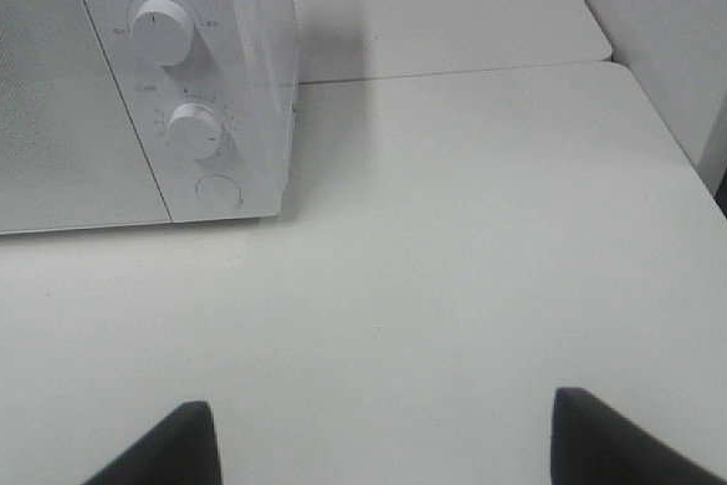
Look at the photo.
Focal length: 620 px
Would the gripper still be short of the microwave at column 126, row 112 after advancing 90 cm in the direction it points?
Nope.
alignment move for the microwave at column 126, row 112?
Left: 16.3 cm / up: 2.3 cm.
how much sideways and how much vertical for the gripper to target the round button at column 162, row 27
Left: 11.9 cm / up: 7.7 cm.
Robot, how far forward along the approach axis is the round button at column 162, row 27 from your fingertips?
30.5 cm.
